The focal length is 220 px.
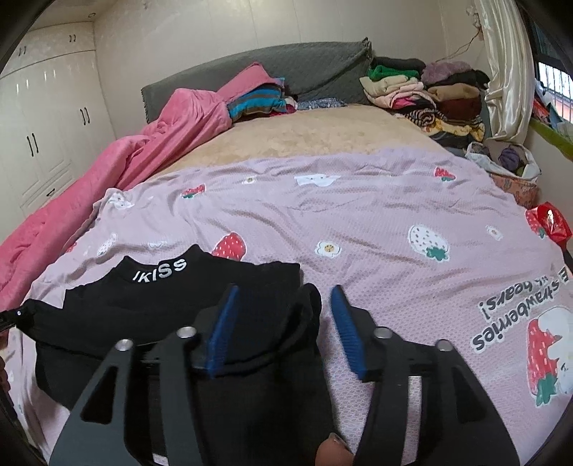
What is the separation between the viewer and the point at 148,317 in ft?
0.672

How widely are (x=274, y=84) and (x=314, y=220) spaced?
1.465 meters

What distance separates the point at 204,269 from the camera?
0.884 ft

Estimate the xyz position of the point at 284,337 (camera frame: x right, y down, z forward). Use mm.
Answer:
(0, 88, 175)

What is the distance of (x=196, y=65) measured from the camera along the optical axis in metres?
1.533

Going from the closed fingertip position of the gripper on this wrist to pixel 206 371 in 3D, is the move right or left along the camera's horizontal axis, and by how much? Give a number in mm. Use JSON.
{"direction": "left", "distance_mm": 26}

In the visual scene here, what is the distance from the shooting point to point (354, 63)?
4.405 ft

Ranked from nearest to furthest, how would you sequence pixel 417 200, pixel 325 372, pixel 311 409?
pixel 311 409 → pixel 325 372 → pixel 417 200

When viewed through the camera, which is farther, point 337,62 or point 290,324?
point 337,62

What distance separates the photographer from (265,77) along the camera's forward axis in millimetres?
1284

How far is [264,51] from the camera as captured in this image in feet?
4.617

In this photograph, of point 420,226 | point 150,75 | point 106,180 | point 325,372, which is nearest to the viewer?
point 325,372

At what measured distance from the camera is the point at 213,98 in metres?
1.221

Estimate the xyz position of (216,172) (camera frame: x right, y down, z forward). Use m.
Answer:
(-0.185, -0.169, 0.558)

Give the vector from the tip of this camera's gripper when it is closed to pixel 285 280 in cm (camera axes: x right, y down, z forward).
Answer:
(0.0, 1.4, 10.9)

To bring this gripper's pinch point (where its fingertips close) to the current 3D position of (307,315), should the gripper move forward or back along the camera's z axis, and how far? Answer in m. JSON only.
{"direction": "forward", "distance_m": 0.052}

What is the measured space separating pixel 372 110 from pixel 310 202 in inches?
47.67

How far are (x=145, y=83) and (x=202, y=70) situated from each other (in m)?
0.792

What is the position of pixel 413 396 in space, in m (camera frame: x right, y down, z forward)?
(0.108, 0.135, 0.122)

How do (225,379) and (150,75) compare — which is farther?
(150,75)

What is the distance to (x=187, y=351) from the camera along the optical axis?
6.3 centimetres

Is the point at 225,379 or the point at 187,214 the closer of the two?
the point at 225,379

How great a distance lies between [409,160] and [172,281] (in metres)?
0.550

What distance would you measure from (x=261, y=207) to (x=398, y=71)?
4.850 ft

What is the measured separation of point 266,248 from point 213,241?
0.091 metres

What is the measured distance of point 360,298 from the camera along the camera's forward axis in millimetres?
217

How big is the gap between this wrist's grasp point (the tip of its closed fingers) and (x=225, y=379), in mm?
100
